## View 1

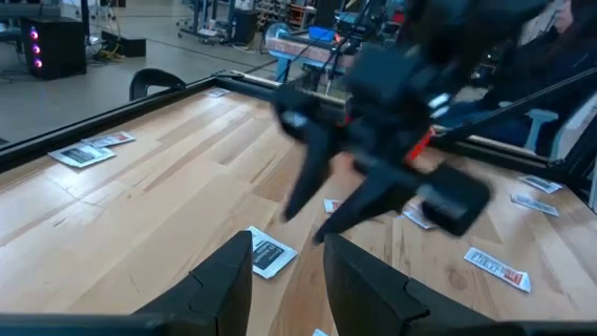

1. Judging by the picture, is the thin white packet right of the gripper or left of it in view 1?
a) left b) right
b
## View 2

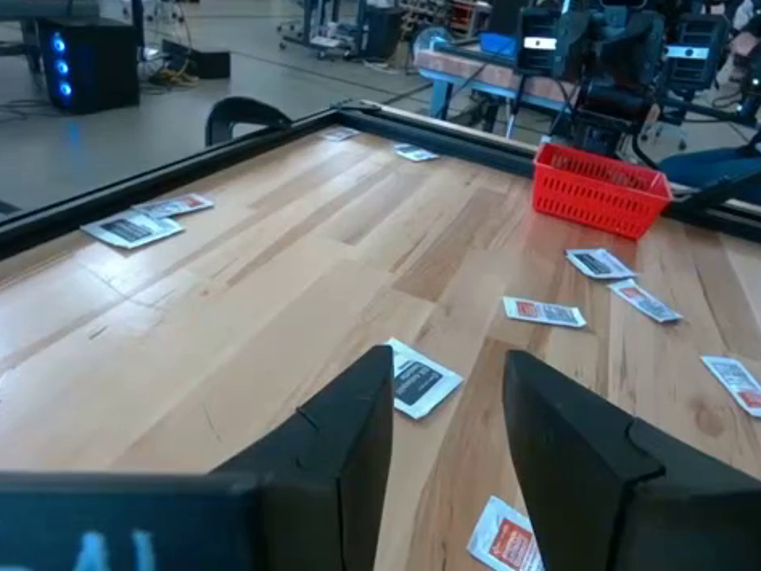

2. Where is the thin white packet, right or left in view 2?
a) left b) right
b
